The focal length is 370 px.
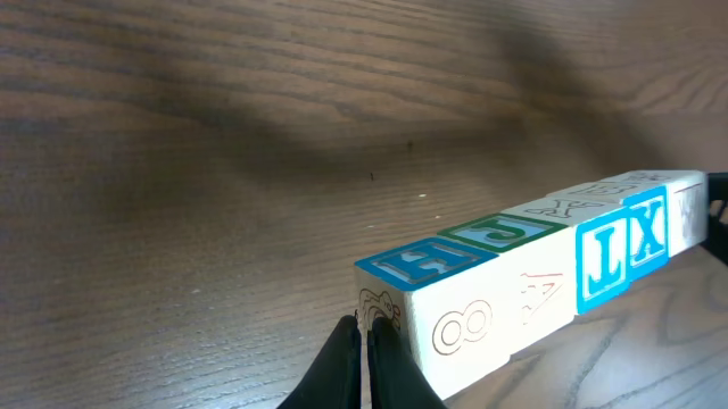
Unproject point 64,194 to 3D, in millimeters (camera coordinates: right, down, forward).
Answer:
(-134, -4, 161)

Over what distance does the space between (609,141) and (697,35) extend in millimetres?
312

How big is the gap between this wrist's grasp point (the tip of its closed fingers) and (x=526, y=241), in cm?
5.2

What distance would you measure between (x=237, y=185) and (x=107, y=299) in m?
0.077

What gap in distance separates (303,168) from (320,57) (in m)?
0.075

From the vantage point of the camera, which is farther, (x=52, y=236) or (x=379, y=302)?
(x=52, y=236)

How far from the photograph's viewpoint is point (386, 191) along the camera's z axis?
236 mm

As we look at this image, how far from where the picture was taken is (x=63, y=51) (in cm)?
17.0

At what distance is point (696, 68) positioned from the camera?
48.1 cm

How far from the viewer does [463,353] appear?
0.297 feet

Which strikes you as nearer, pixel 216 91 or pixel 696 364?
pixel 216 91

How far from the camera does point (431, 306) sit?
85 mm

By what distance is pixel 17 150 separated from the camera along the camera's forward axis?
156 mm

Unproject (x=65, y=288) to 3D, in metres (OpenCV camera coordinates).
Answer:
(-0.129, 0.035, 0.155)

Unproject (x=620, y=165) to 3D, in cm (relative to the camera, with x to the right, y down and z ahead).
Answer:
(24.9, -3.9, 36.0)

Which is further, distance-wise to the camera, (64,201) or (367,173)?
(367,173)

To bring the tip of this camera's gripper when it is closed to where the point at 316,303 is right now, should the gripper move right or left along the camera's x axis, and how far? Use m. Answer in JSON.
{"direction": "left", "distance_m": 0.027}

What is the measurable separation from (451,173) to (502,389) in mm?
151

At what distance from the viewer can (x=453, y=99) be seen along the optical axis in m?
0.277

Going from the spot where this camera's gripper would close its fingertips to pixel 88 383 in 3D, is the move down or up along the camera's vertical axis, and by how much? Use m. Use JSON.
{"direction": "down", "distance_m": 0.041}

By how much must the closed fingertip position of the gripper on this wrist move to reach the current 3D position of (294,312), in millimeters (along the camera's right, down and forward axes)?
(-38, 24, 101)

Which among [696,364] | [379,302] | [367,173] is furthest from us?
[696,364]

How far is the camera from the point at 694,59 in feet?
1.592

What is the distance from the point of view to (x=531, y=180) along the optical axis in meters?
0.300

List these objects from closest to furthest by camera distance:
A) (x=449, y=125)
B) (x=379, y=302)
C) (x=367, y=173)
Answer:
(x=379, y=302) → (x=367, y=173) → (x=449, y=125)

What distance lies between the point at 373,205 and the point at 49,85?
170 mm

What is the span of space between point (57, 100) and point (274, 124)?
0.099m
